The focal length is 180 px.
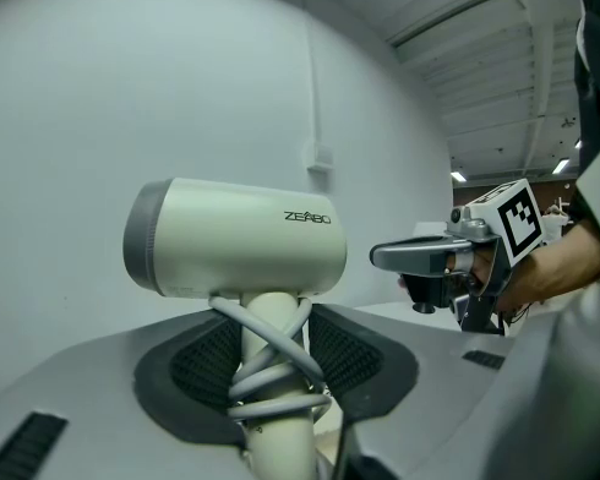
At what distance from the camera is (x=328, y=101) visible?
2.083 feet

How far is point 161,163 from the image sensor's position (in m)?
0.354

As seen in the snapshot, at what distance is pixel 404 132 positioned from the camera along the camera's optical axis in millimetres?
1003

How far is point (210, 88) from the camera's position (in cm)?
38.7

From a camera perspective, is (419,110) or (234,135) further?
(419,110)

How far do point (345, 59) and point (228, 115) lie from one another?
76.9 centimetres

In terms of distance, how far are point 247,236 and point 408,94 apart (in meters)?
1.696

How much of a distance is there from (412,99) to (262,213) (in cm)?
172.2

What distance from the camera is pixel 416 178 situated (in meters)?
1.099

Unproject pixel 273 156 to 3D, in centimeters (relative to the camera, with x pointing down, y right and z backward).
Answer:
(-26.0, -7.8, -52.9)

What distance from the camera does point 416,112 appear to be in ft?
3.750

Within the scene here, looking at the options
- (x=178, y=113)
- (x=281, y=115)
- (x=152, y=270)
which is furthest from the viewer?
(x=281, y=115)

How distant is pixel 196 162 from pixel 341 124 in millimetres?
594

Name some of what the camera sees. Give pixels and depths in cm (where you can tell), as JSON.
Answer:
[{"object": "hair dryer", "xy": [238, 238], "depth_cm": 7.6}, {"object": "handle", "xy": [277, 388]}]

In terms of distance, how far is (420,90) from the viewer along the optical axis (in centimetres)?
123.9

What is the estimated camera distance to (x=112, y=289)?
0.315 meters

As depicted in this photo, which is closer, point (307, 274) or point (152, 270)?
point (152, 270)

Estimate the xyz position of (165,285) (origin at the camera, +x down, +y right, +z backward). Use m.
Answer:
(0.023, -0.060, -0.071)
